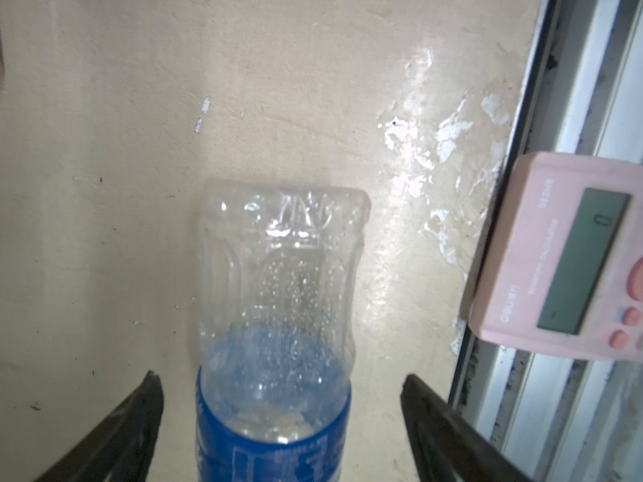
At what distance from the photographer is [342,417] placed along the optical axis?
10.0 centimetres

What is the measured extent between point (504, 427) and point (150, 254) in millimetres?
214

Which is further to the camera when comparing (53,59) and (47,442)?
(47,442)

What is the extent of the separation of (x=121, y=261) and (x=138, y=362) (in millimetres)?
57

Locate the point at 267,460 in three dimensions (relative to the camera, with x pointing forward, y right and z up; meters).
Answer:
(0.085, -0.017, -0.064)

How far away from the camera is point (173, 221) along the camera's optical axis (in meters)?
0.129

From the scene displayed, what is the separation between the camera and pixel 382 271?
0.473ft

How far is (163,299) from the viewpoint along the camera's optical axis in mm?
137

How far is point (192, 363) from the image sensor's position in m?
0.146

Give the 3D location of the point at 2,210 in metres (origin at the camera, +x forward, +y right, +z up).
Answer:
(0.118, -0.168, 0.015)

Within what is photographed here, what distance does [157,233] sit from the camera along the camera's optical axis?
0.129 m

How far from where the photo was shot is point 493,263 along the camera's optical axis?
0.458 ft

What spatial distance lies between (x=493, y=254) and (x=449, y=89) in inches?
2.90

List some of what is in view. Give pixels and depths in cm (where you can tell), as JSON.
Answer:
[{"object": "blue-label bottle", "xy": [277, 271]}, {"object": "pink calculator", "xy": [579, 258], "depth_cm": 13.7}]

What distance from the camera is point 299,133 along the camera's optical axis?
0.126 m

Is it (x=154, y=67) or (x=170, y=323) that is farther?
(x=170, y=323)

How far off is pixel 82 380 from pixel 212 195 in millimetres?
133
